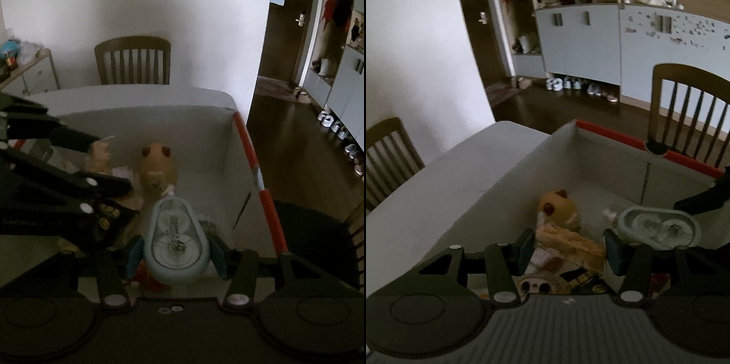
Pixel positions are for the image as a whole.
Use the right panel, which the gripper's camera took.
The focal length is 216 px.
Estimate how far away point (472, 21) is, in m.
1.972
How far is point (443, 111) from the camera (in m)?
0.982
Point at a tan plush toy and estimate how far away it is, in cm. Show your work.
Location: (561, 210)
Opposite edges: (543, 194), (580, 222)
Size in the image = √((580 - 543)² + (222 - 194)²) = 46 px
Physical size ≈ 5.1 cm
Distance from the camera = focal length × physical size / size in the image = 216 × 5.1 / 46 = 23.9 cm
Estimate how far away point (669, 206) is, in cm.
25.3
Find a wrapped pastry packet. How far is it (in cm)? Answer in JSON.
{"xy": [571, 243], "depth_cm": 14.2}
